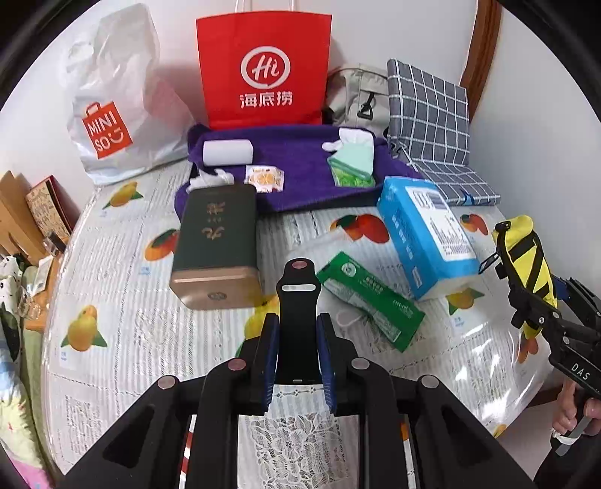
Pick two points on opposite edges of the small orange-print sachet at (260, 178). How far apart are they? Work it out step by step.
Actual size: about 6.1 cm
Endpoints: (244, 178), (284, 180)
Size in the image = sqrt((284 - 244)^2 + (180 - 178)^2) = 40 px
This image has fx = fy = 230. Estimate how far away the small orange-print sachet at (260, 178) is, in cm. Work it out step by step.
Distance = focal length * actual size / size in the image = 230 * 6.1 / 40 = 35.1 cm
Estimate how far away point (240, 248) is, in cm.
19.3
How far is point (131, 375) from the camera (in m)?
0.171
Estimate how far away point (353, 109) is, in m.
0.396
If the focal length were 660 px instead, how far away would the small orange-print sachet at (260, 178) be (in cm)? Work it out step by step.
Distance = focal length * actual size / size in the image = 660 * 6.1 / 40 = 100.6 cm
